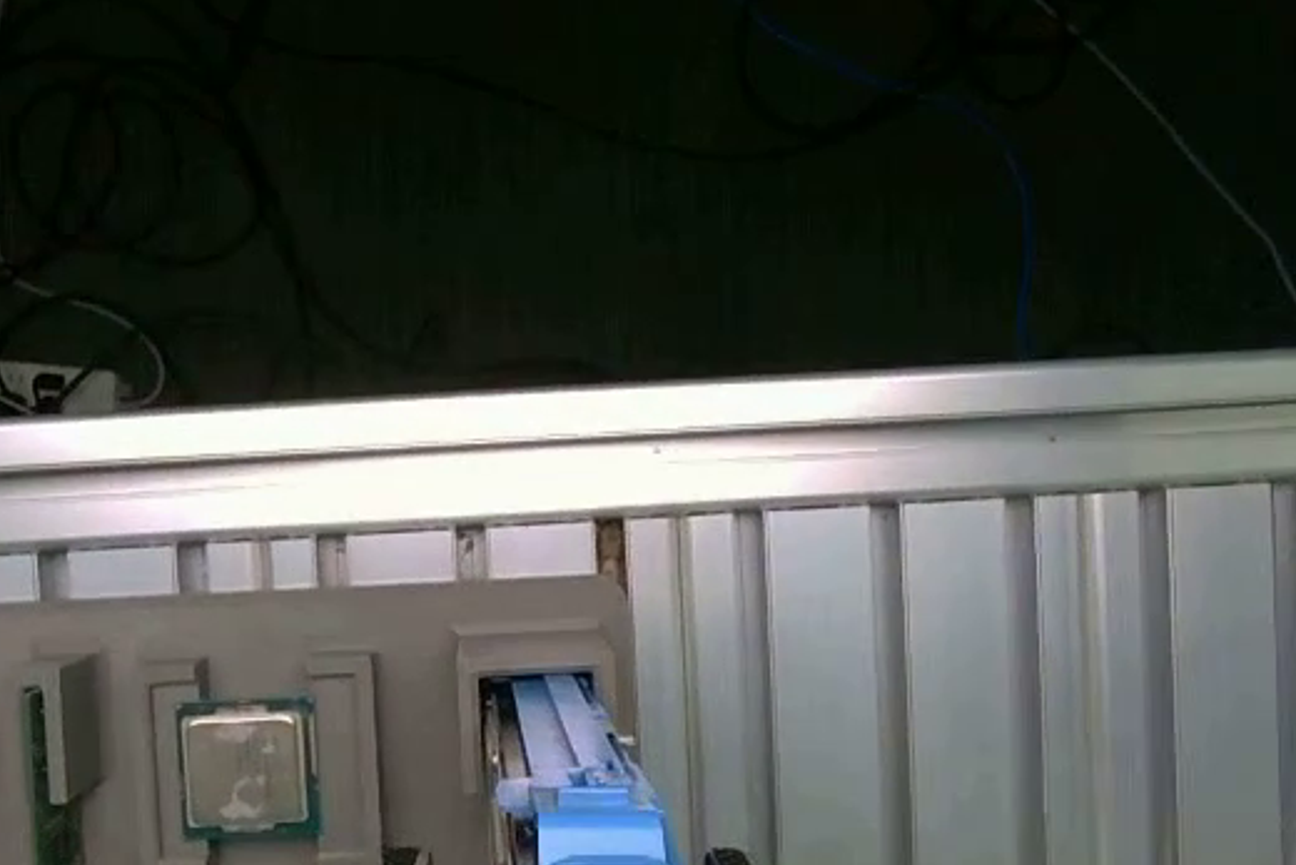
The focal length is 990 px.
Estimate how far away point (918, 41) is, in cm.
111.6
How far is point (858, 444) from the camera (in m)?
0.286
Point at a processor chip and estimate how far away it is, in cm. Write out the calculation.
Location: (245, 749)
Edges: (244, 703), (252, 832)
Span in the image = √((252 - 244)² + (832 - 703)²) = 129 px
Physical span ≈ 3.5 cm
Depth = focal length · physical span / span in the image = 990 · 3.5 / 129 = 26.9 cm
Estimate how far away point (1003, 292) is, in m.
1.131
